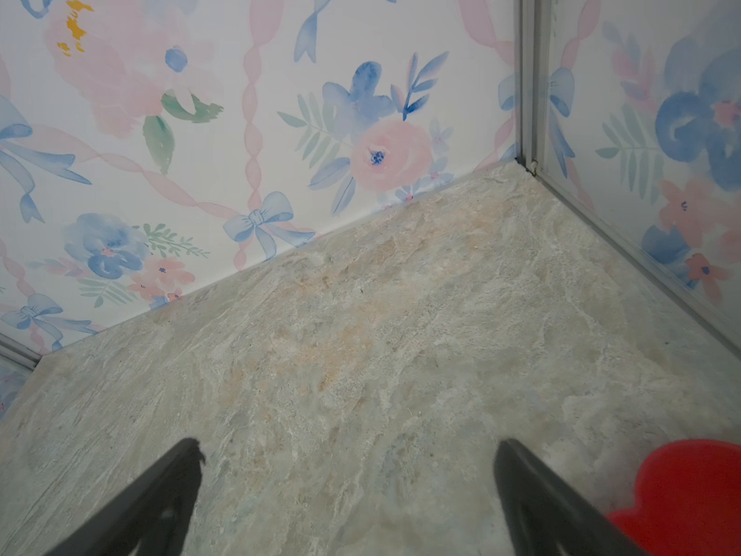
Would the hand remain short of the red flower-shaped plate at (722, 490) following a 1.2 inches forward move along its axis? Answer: yes
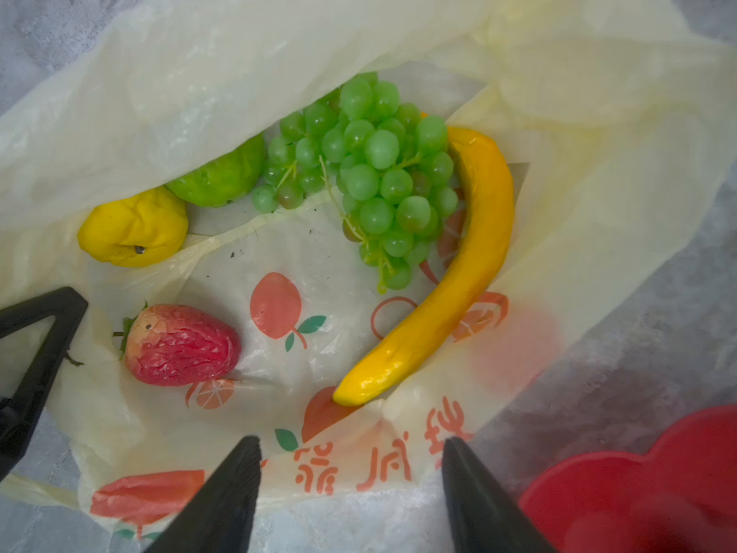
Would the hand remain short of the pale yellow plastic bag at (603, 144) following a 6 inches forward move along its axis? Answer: no
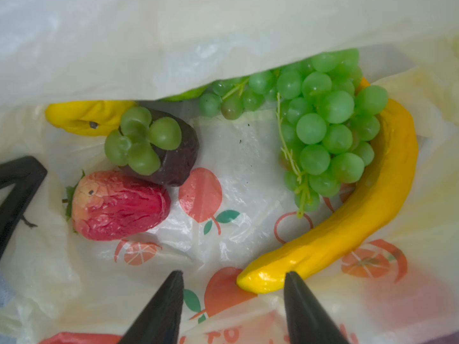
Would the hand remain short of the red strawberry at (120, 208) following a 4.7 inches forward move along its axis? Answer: no
